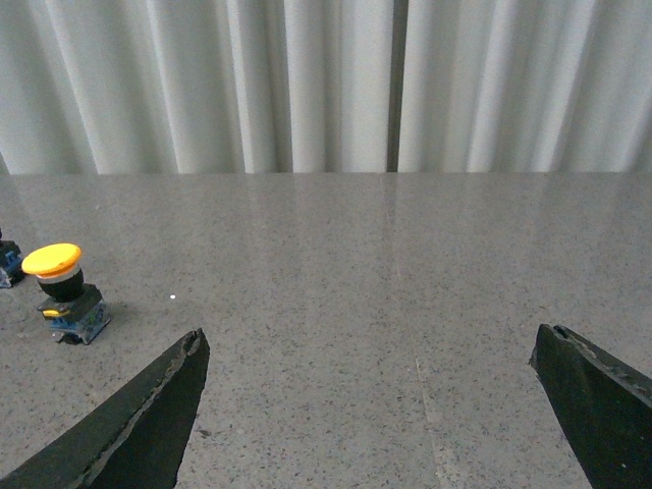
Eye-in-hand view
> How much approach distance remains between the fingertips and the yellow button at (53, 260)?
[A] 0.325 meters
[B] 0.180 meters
[B]
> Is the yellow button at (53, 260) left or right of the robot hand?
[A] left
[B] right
[A]
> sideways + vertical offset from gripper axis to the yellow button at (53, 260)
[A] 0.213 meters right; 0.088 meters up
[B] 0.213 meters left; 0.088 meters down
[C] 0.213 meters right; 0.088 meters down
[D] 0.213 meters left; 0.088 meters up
[B]
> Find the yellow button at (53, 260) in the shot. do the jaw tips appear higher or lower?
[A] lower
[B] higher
[A]
